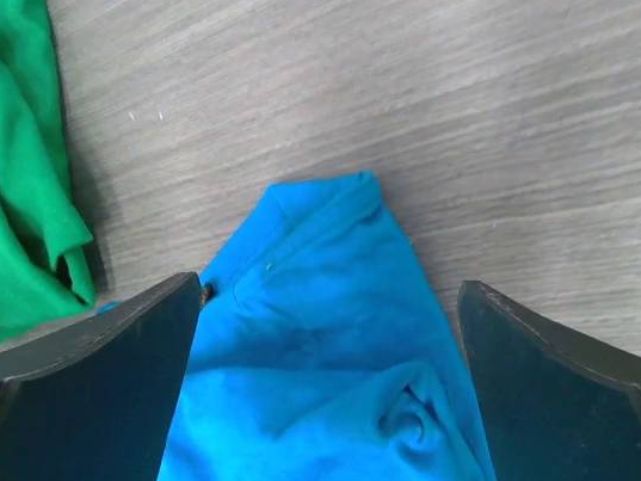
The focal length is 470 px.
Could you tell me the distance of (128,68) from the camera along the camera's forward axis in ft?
0.85

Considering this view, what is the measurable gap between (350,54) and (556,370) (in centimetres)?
16.0

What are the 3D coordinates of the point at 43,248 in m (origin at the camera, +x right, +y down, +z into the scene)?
(-0.145, 0.004, 0.247)

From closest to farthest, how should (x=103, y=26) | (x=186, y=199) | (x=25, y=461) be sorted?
(x=25, y=461) → (x=186, y=199) → (x=103, y=26)

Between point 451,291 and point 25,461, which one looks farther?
point 451,291

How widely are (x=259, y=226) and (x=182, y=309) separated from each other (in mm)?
81

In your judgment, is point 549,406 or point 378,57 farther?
point 378,57

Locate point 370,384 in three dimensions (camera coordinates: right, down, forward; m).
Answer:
(0.019, 0.055, 0.178)

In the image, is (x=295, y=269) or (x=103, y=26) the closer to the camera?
(x=295, y=269)

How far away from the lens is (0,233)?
23.8 centimetres

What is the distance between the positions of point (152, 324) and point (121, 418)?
23 millimetres

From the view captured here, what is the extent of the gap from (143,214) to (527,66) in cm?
20.0

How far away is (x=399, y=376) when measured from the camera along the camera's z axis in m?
0.17

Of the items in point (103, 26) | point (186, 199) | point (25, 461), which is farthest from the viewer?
point (103, 26)

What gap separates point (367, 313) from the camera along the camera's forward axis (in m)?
0.18

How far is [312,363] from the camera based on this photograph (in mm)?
193

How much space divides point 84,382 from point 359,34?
17.2cm

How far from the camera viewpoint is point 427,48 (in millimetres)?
187

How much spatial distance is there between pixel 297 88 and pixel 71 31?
16.0 cm

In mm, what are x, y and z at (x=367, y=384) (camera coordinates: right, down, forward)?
(18, 55, 179)

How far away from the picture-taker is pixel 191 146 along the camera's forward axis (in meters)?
0.24

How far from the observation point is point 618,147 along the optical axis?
16.0 centimetres

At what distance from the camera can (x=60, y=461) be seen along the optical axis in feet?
0.26
